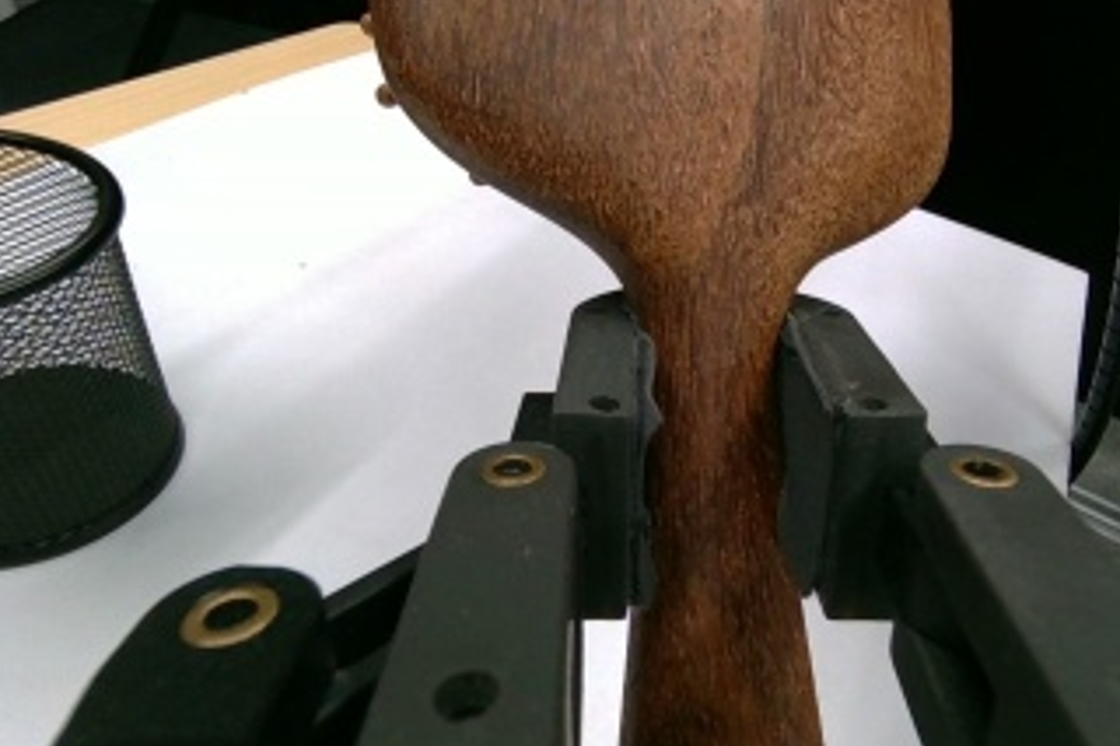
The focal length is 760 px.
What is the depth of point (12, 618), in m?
0.216
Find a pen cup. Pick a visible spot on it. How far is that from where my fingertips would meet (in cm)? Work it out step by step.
Where the fingertips would meet: at (722, 408), depth ~ 11.4 cm
Pen cup: at (47, 418), depth ~ 20.5 cm
Ahead = object depth - fingertip depth = 20.5 - 11.4 = 9.1 cm
Right of the fingertips ~ -17.6 cm
Down from the fingertips ~ 0.9 cm
Straight-line distance = sqrt(ahead**2 + right**2 + down**2) = sqrt(9.1**2 + (-17.6)**2 + 0.9**2) = 19.8 cm
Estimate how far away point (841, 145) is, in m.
0.091
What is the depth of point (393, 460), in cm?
28.0
